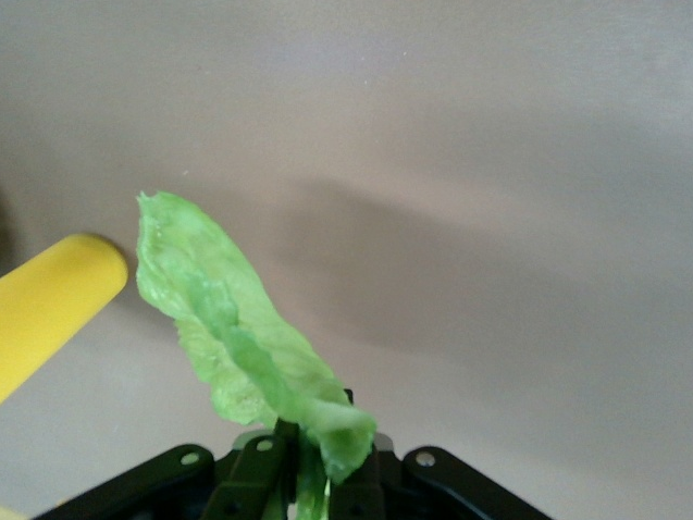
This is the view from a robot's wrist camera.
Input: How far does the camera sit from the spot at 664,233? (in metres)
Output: 0.218 m
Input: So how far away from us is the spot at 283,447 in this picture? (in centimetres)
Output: 11.8 cm
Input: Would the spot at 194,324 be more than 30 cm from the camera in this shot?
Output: no
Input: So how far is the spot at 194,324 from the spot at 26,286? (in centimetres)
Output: 12.7 cm
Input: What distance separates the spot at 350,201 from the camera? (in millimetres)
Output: 228 mm
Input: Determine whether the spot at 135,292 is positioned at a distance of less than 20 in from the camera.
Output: yes
